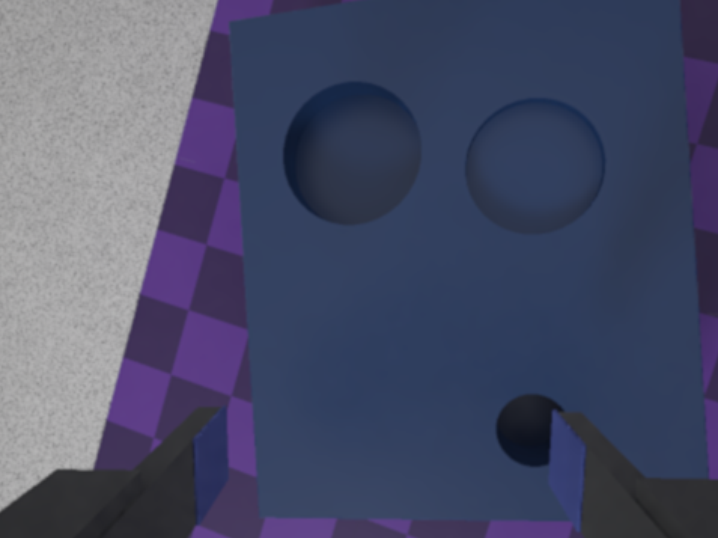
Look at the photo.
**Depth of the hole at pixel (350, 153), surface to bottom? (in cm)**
1.4

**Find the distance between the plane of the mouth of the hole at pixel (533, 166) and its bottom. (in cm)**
0.5

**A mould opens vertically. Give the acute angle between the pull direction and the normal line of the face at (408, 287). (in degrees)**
0

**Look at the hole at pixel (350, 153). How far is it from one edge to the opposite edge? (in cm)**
5.3

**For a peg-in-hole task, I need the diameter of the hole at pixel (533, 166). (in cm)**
4.7

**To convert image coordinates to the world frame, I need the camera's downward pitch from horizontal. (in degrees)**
76

